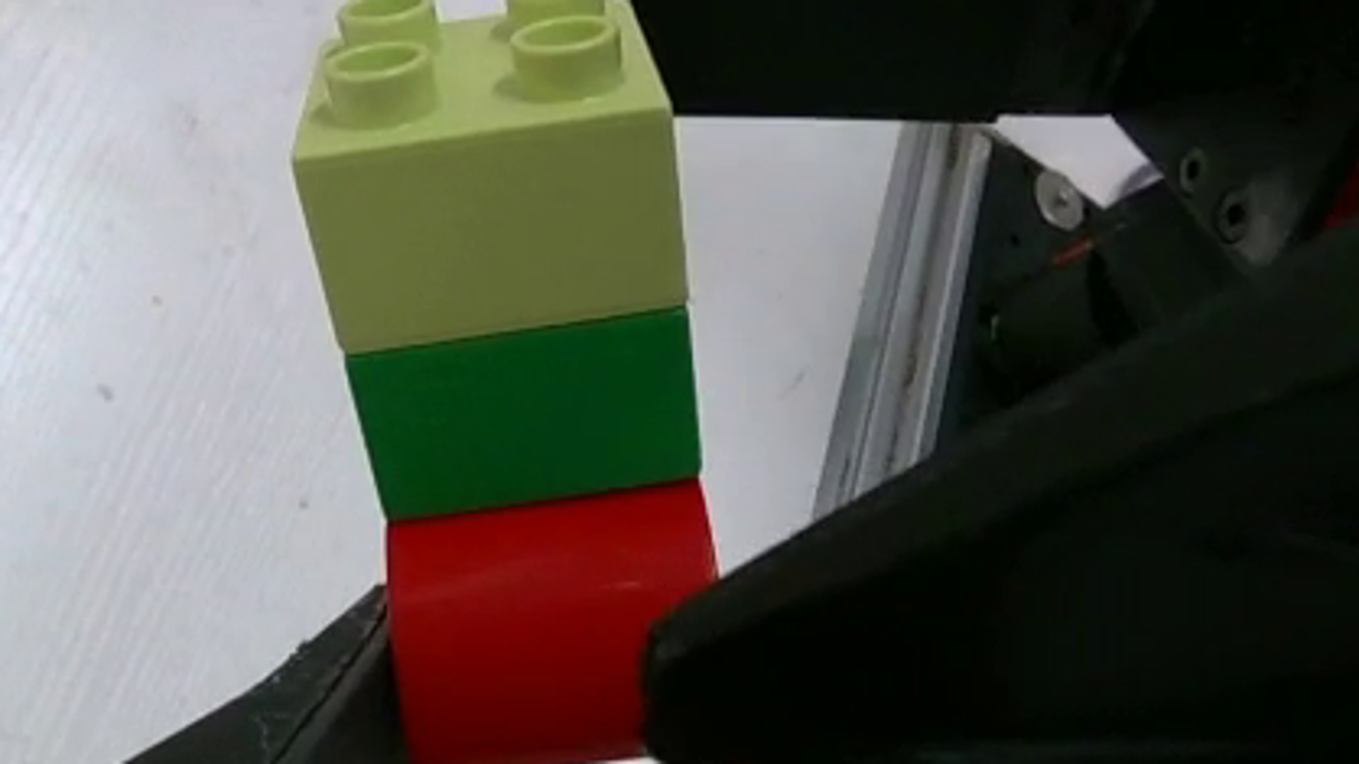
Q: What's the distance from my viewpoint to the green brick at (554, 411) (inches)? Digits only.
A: 5
